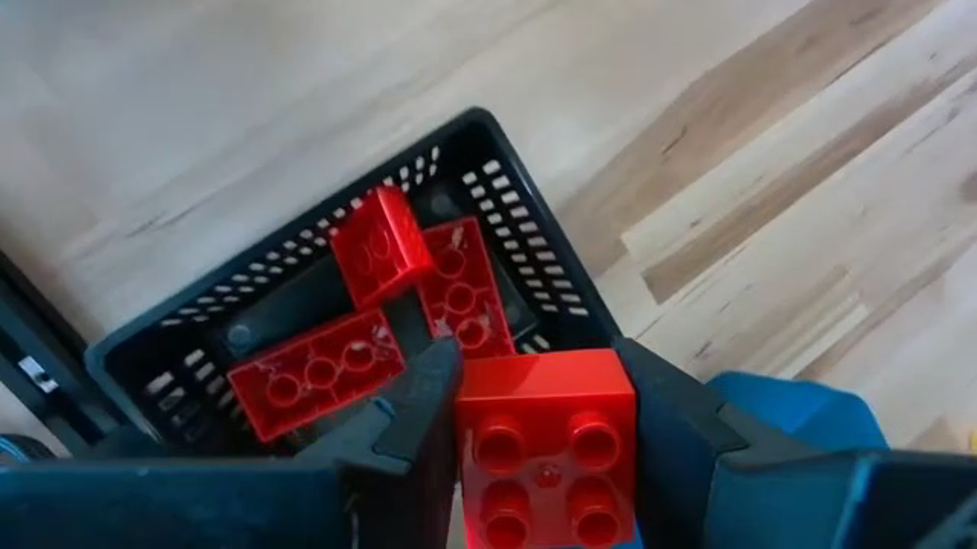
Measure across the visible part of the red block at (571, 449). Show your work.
Physical size ≈ 3.1 cm
Endpoints: (460, 449), (635, 449)
Size in pixels = 635 - 460 = 175 px
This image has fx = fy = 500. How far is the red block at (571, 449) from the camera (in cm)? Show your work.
Distance from the camera = focal length × physical size / size in pixels = 500 × 3.1 / 175 = 8.9 cm
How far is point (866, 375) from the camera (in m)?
0.30
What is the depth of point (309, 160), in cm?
21.4
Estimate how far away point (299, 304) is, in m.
0.22
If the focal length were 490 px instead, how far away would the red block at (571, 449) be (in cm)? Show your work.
Distance from the camera = focal length × physical size / size in pixels = 490 × 3.1 / 175 = 8.7 cm
